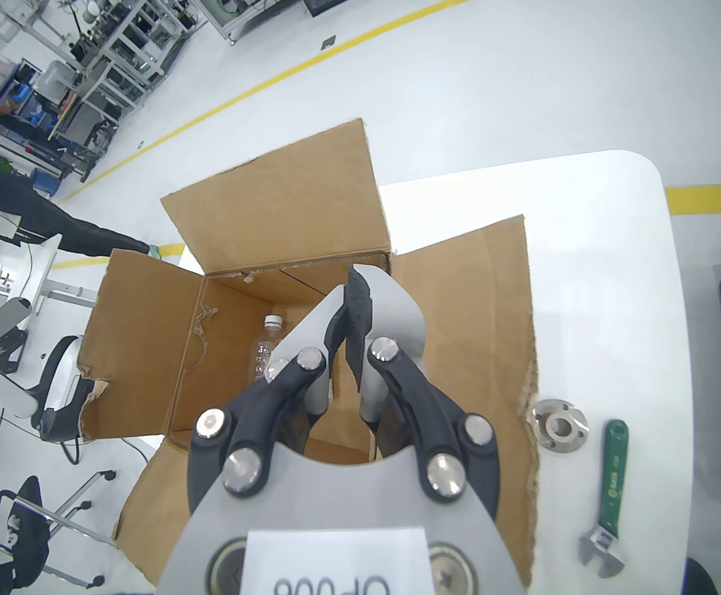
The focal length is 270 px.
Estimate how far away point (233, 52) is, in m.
2.688
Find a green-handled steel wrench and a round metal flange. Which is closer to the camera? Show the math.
Green-handled steel wrench: pixel (601, 540), depth ~ 23.0 cm
Round metal flange: pixel (559, 424), depth ~ 27.7 cm
Depths: 23.0 < 27.7
Answer: green-handled steel wrench
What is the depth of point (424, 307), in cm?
22.2
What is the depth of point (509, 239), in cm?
17.5
